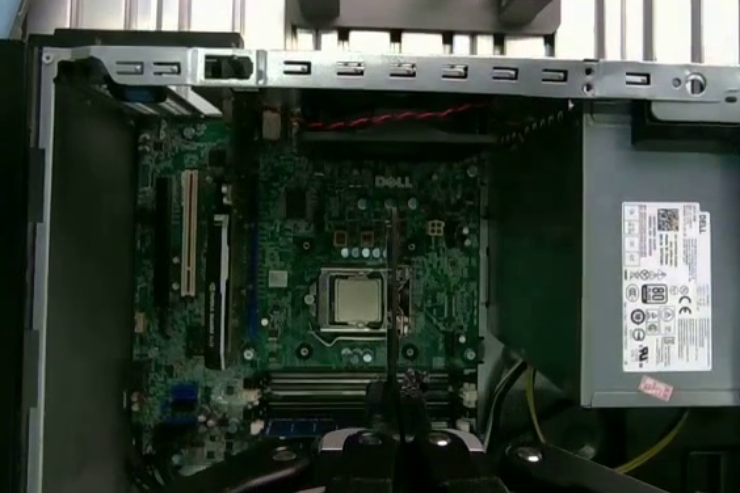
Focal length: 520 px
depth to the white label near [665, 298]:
9.4 in
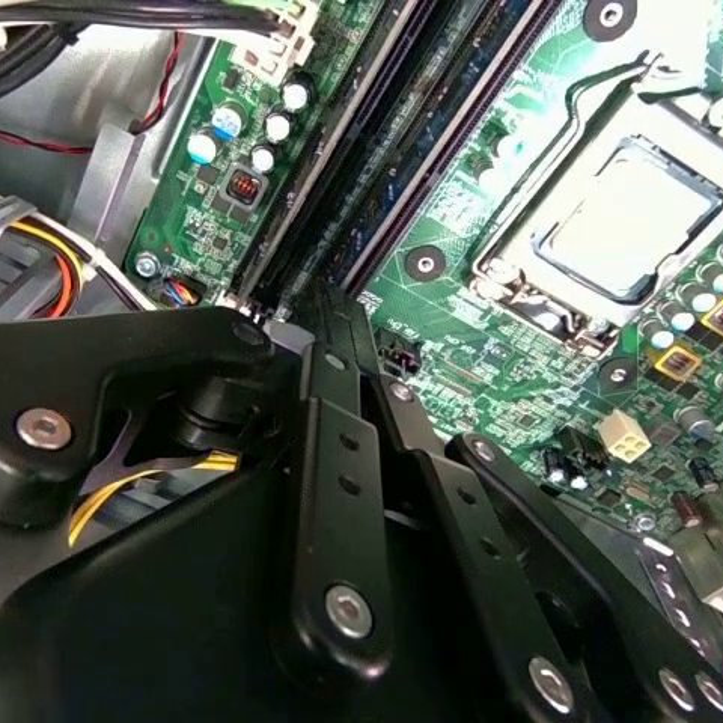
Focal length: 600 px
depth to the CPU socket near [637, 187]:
6.1 in
